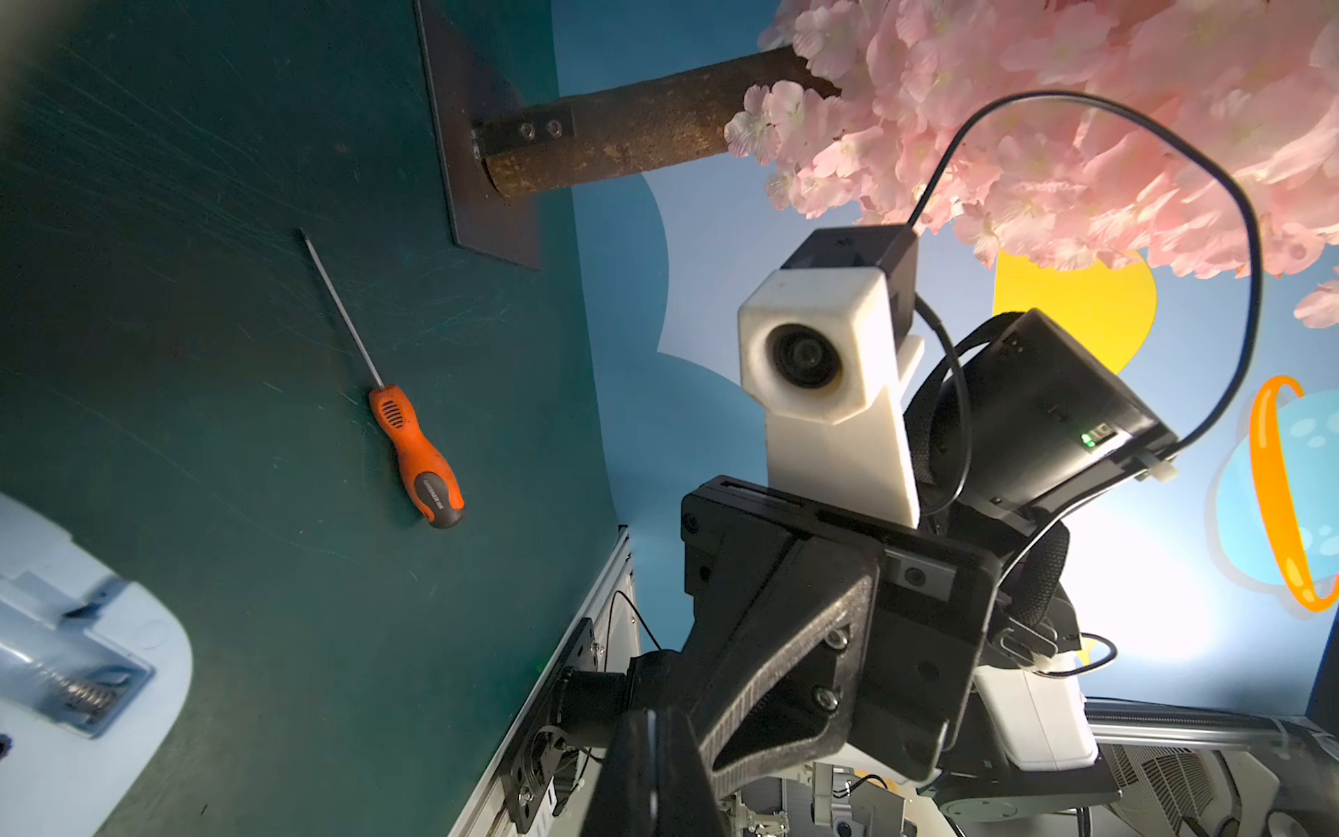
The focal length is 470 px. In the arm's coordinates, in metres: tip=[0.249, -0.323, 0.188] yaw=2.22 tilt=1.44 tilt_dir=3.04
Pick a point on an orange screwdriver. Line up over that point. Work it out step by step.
Orange screwdriver: pixel (425, 472)
Where the gripper would land: (136, 700)
Error right in the image ≈ 0.113 m
Error up in the image ≈ 0.091 m
Image right, in the arm's axes = (cos(yaw), sin(yaw)) = (cos(2.22), sin(2.22)) = (-0.605, 0.797)
Image up, in the arm's axes = (-sin(yaw), cos(yaw)) = (-0.797, -0.605)
Move = error right × image right + error up × image up = 0.113 × (-0.605, 0.797) + 0.091 × (-0.797, -0.605) = (-0.141, 0.035) m
Goal = tip + move = (0.249, -0.323) + (-0.141, 0.035) = (0.108, -0.288) m
Distance to move = √((-0.141)² + 0.035²) = 0.145 m
Lined up already (within 0.02 m)? 0.145 ≥ 0.02, so no
